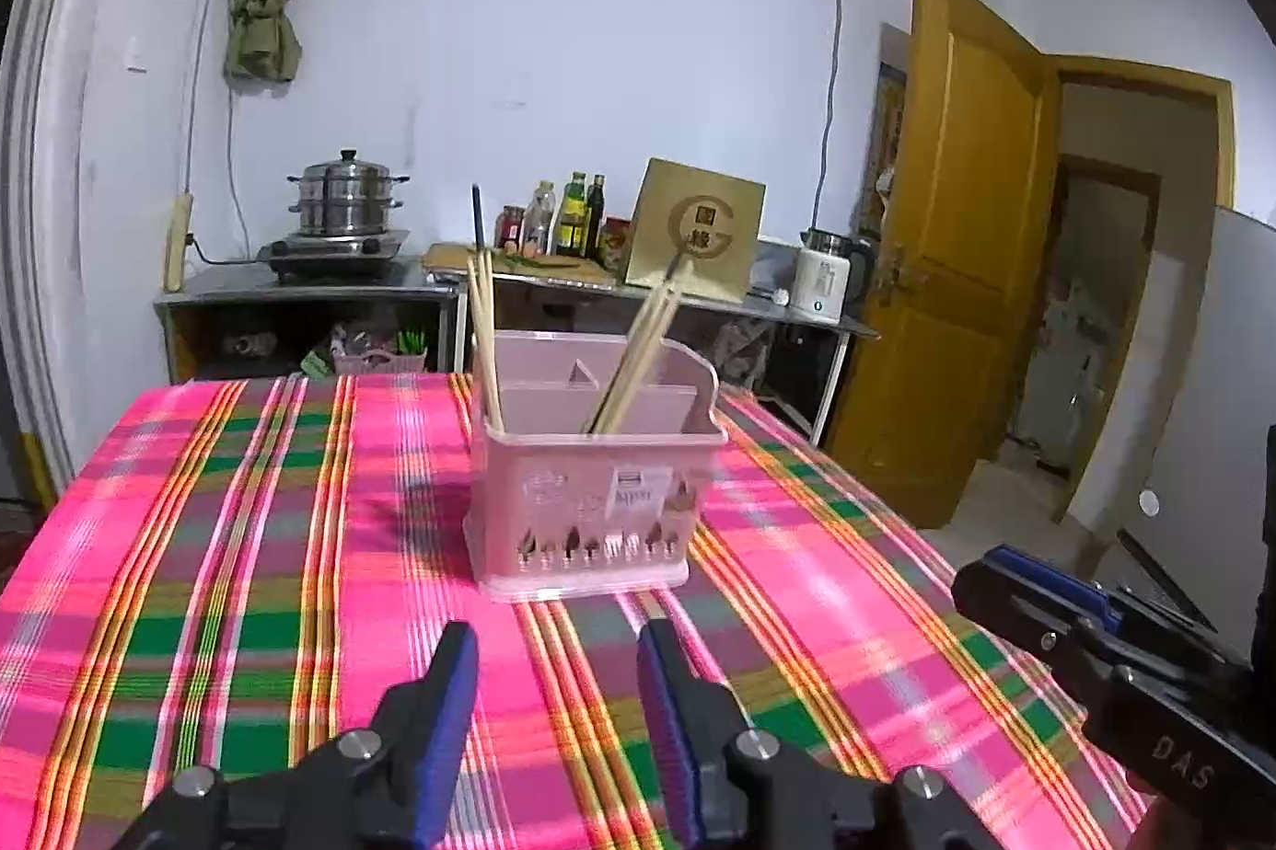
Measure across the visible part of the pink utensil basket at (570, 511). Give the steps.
Physical size ≈ 17.4 cm
Opposite edges: (587, 595), (605, 335)
Size in pixels = √((605 − 587)² + (595 − 335)²) = 261 px
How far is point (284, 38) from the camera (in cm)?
107.3
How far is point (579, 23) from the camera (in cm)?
121.4
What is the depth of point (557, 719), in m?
0.269
